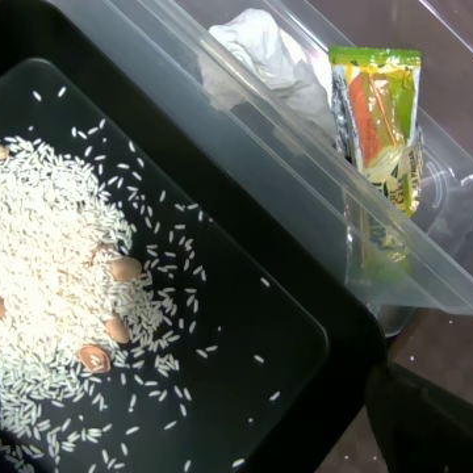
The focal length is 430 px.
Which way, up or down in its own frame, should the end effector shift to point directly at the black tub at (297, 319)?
In gripper coordinates, pointing straight at the black tub at (297, 319) requires the gripper to move down.
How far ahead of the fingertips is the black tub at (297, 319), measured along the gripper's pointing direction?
In the pointing direction, the distance still to close between the jaws and the black tub is 13.2 centimetres.
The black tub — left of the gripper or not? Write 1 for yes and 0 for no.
0
